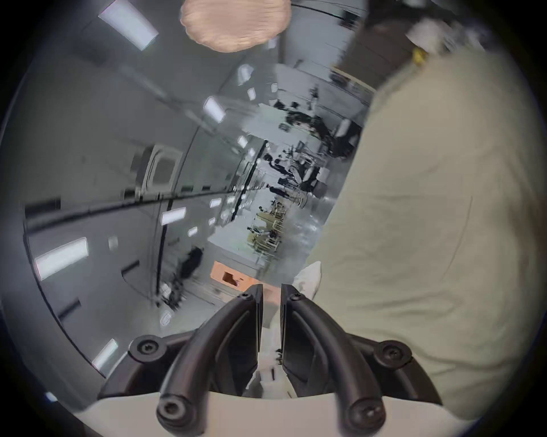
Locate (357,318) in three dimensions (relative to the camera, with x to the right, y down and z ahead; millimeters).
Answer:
(230, 274, 349)

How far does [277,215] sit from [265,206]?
0.675 m

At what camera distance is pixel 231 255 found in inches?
269.96

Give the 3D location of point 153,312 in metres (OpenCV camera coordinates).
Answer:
(-5.173, 4.019, 4.899)

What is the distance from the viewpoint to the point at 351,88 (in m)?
1.990

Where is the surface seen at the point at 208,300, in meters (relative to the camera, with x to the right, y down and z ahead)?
(-3.107, 3.843, 6.602)

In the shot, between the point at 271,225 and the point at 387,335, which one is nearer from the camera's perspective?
the point at 387,335

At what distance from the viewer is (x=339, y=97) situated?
217.4 cm

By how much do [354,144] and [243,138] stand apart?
226.52 inches

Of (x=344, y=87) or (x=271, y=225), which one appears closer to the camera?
(x=344, y=87)

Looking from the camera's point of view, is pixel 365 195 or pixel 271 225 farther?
pixel 271 225

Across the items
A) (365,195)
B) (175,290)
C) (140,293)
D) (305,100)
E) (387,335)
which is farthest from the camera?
(175,290)

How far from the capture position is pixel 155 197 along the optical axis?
3.378 m

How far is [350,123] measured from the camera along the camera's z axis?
209.5 centimetres

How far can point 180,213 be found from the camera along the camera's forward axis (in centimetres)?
442.4

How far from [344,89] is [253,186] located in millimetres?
5740

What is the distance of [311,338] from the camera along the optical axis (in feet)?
0.192

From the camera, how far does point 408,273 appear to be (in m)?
0.265

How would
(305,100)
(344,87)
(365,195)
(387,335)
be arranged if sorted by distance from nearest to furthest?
(387,335), (365,195), (344,87), (305,100)

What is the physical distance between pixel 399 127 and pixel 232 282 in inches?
299.77

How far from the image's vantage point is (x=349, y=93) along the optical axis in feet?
6.433

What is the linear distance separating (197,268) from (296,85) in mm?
7786

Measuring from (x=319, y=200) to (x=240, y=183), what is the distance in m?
5.009
